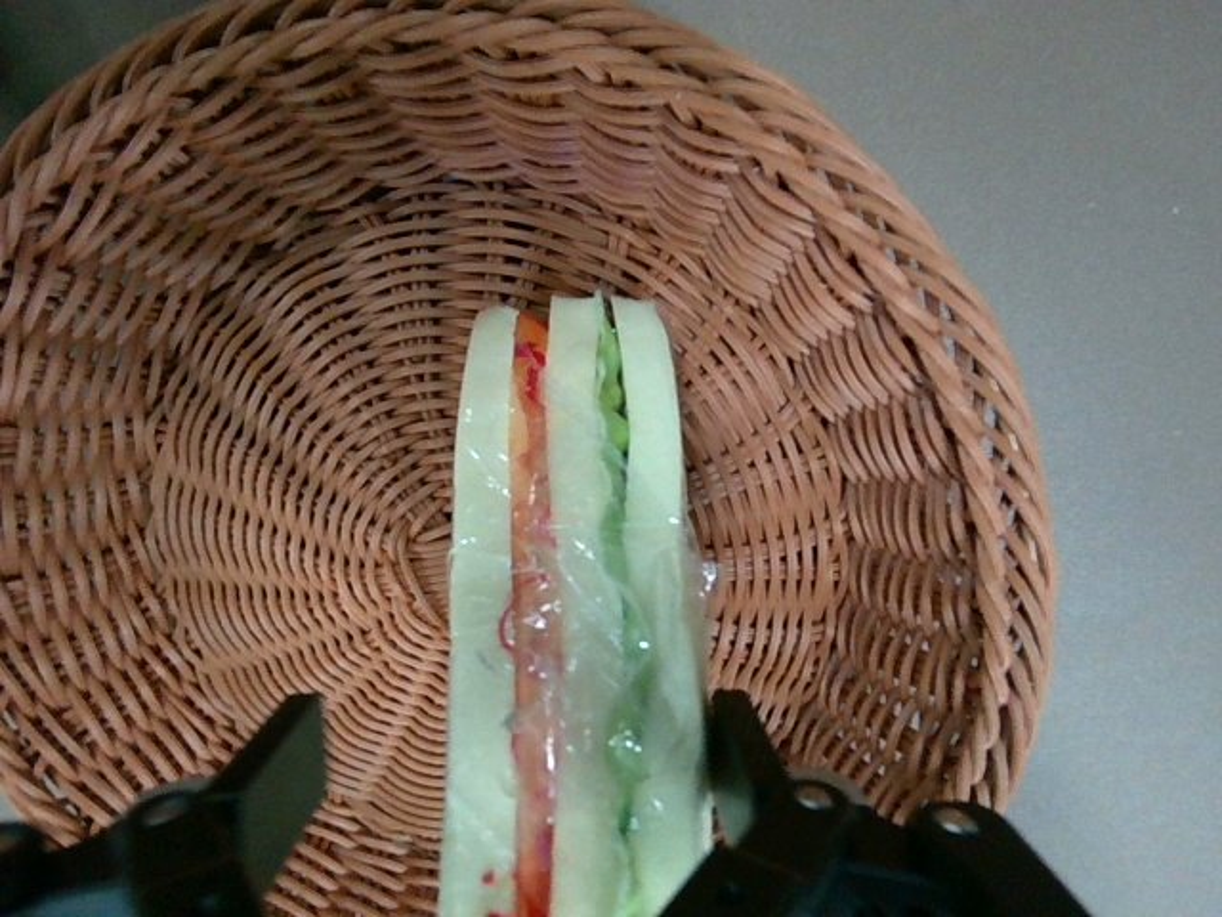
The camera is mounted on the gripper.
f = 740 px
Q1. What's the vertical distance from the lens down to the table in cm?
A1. It's 21.8 cm up.

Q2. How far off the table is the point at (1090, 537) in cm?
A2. Its height is 0.0 cm.

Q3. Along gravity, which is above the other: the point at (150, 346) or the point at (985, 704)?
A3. The point at (985, 704) is higher.

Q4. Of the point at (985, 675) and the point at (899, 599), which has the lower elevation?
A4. The point at (899, 599) is lower.

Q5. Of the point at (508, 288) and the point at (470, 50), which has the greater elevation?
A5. The point at (470, 50) is higher.

